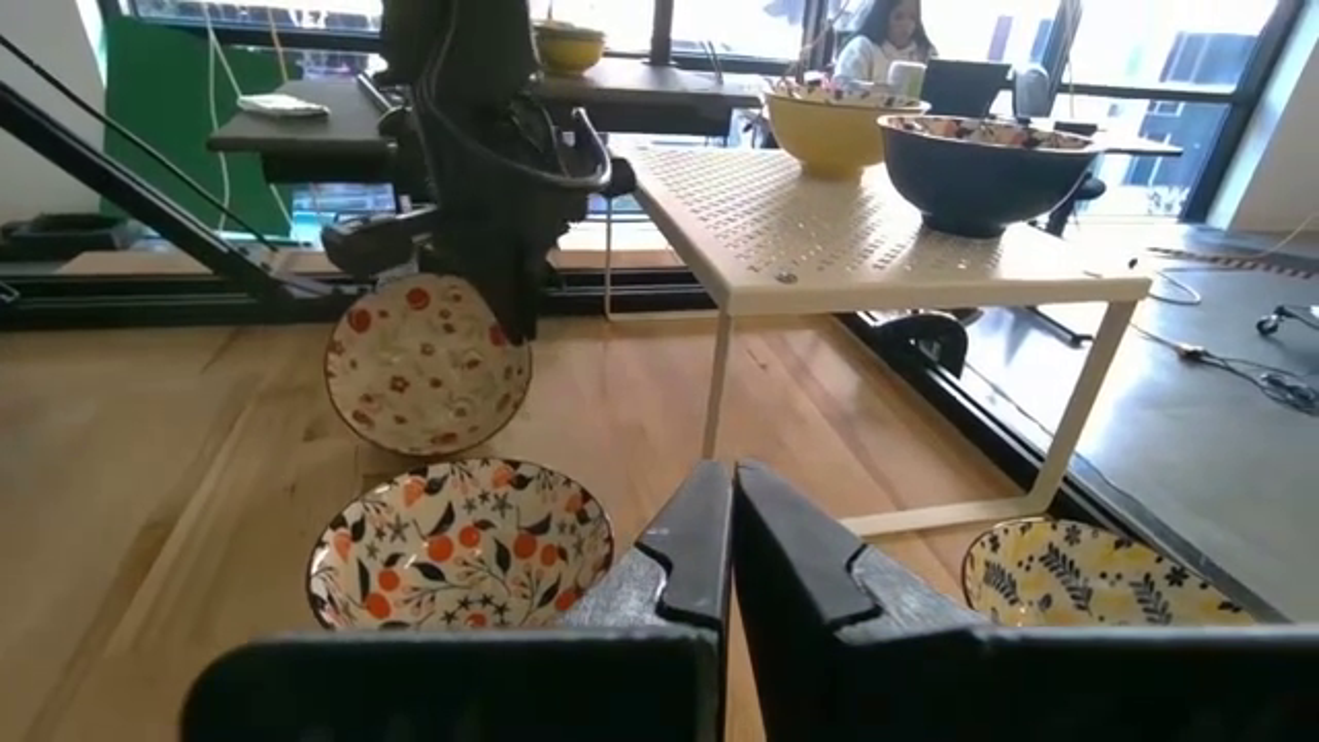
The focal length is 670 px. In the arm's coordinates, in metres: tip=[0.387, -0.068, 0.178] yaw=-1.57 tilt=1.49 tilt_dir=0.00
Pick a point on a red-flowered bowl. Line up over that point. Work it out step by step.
Red-flowered bowl: at (427, 372)
Going straight down, the gripper lands: below the image
Offset right in the image ≈ -0.161 m
Offset up in the image ≈ 0.294 m
Image right, in the arm's axes = (cos(yaw), sin(yaw)) = (cos(-1.57), sin(-1.57)) = (0.001, -1.000)
Image up, in the arm's axes = (-sin(yaw), cos(yaw)) = (1.000, 0.001)
Move = offset right × image right + offset up × image up = -0.161 × (0.001, -1.000) + 0.294 × (1.000, 0.001) = (0.294, 0.161) m
Goal = tip + move = (0.387, -0.068) + (0.294, 0.161) = (0.681, 0.093) m
Distance to move = √(0.294² + 0.161²) = 0.335 m
Lined up before moving (within 0.02 m)? 0.335 ≥ 0.02, so no
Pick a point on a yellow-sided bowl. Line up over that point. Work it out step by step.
Yellow-sided bowl: at (827, 132)
Going straight down, the gripper lands: below the image
Offset right in the image ≈ 0.094 m
Offset up in the image ≈ 0.401 m
Image right, in the arm's axes = (cos(yaw), sin(yaw)) = (cos(-1.57), sin(-1.57)) = (0.001, -1.000)
Image up, in the arm's axes = (-sin(yaw), cos(yaw)) = (1.000, 0.001)
Move = offset right × image right + offset up × image up = 0.094 × (0.001, -1.000) + 0.401 × (1.000, 0.001) = (0.401, -0.094) m
Goal = tip + move = (0.387, -0.068) + (0.401, -0.094) = (0.788, -0.162) m
Distance to move = √(0.401² + (-0.094)²) = 0.412 m
Lined up before moving (within 0.02 m)? 0.412 ≥ 0.02, so no
